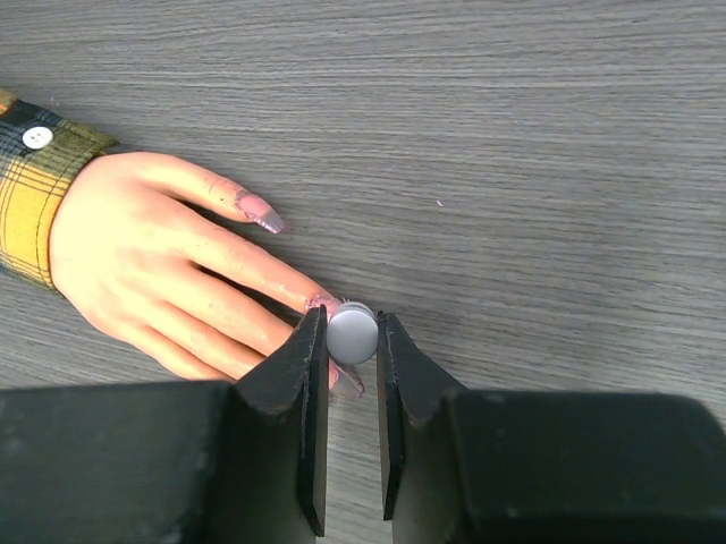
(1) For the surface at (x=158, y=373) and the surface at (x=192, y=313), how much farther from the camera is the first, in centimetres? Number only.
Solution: 2.8
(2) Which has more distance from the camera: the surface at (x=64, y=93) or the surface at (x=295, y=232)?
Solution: surface at (x=64, y=93)
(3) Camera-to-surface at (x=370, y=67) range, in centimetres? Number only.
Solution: 20.2
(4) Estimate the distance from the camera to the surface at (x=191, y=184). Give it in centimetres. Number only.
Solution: 19.2
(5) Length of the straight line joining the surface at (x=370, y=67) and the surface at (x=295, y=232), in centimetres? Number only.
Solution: 8.3
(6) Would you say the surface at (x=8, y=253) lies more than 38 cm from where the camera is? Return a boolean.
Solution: false
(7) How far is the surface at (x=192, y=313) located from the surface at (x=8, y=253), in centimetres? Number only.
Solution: 10.2
